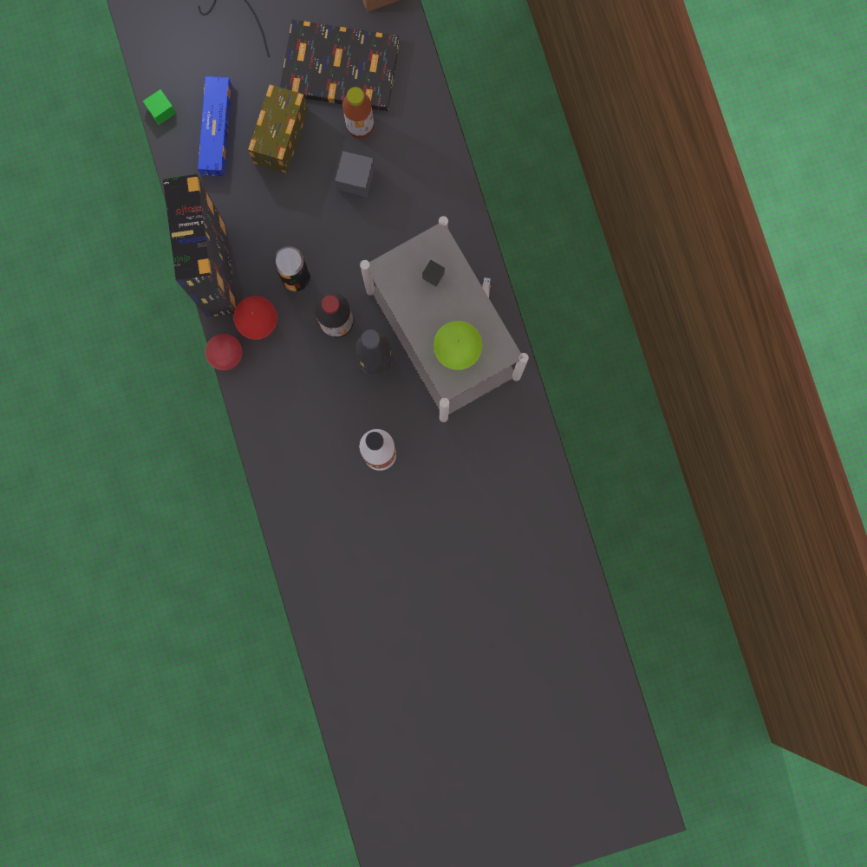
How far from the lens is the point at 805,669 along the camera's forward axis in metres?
2.54

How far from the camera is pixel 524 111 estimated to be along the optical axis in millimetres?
3204

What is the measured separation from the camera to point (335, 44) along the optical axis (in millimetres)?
2550

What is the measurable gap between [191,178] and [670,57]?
2.647ft

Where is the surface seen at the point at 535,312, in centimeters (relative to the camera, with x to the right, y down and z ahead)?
(23.6, -28.1, 314.9)

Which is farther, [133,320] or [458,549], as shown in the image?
[133,320]

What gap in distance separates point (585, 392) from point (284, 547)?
0.96 metres

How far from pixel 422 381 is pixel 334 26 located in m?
0.69

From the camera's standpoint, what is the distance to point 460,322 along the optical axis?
224.2 centimetres

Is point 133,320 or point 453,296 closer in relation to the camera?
point 453,296

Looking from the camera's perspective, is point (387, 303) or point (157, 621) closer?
point (387, 303)

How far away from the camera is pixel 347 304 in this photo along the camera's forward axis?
240.0 cm

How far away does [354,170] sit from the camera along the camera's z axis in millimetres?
2486

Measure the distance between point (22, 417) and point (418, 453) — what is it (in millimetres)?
1121

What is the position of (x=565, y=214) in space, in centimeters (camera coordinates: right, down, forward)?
(30.9, -51.2, 317.6)

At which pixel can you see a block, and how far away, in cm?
(433, 273), 226.9 cm

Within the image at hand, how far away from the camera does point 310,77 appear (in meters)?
2.54

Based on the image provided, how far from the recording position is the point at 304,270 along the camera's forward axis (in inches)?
95.45
